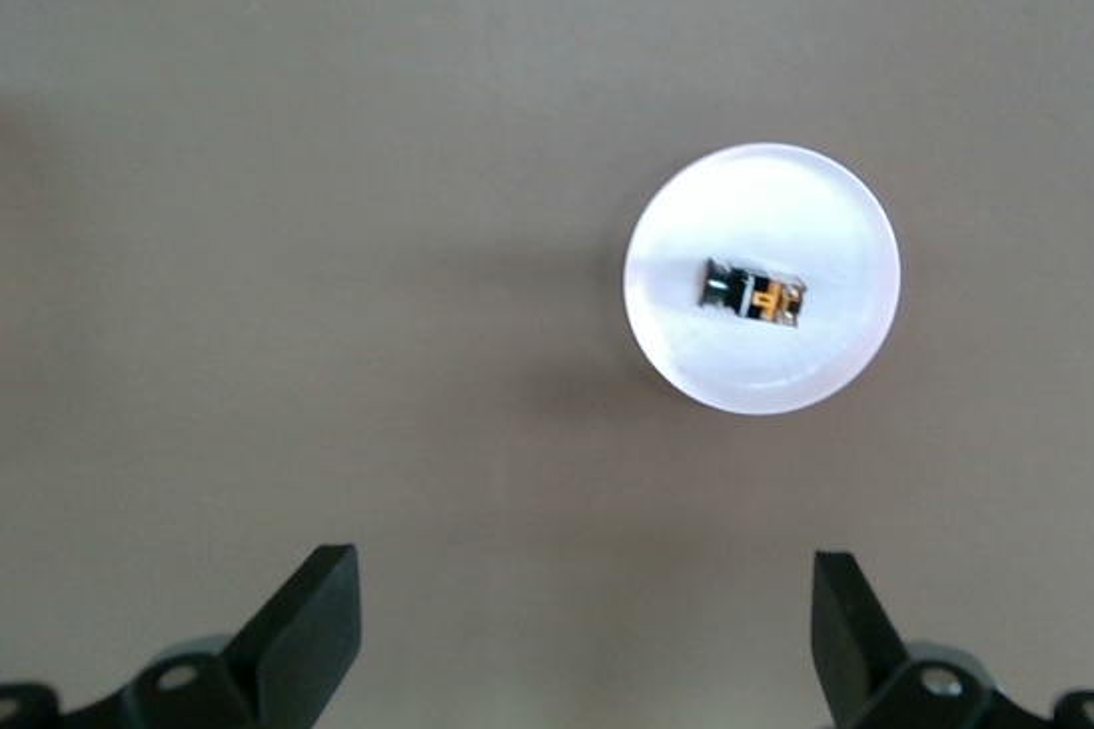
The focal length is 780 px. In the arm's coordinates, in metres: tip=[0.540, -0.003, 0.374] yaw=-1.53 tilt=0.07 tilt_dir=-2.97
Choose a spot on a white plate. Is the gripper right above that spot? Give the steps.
White plate: pixel (769, 206)
Spot straight below the gripper: (618, 276)
Gap right in the picture ~ 0.102 m
Gap up in the picture ~ 0.049 m
Picture right, in the arm's axes = (cos(yaw), sin(yaw)) = (cos(-1.53), sin(-1.53)) = (0.041, -0.999)
Picture up, in the arm's axes = (-sin(yaw), cos(yaw)) = (0.999, 0.041)
Move = gap right * picture right + gap up * picture up = 0.102 * (0.041, -0.999) + 0.049 * (0.999, 0.041) = (0.053, -0.100) m
Goal = tip + move = (0.540, -0.003) + (0.053, -0.100) = (0.593, -0.103) m
Length of the move = sqrt(0.053**2 + (-0.100)**2) = 0.113 m
Lined up (within 0.02 m)? 0.113 >= 0.02, so no
